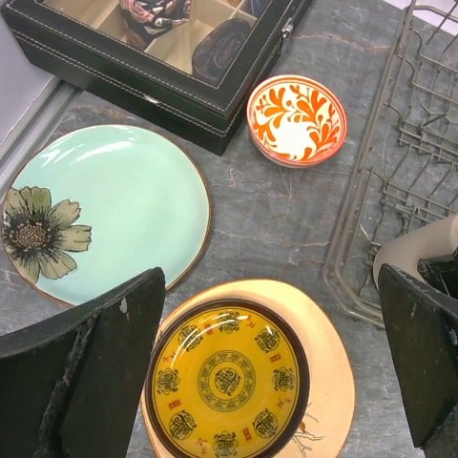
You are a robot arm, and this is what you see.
**Assuming grippers parked at each side edge of the image and the closer one picks things up, will the right gripper pick up the tan plate located at column 320, row 438?**
Yes

**Want the tan plate located at column 320, row 438 farther from the image centre? Push it from which side, left or right?**
Left

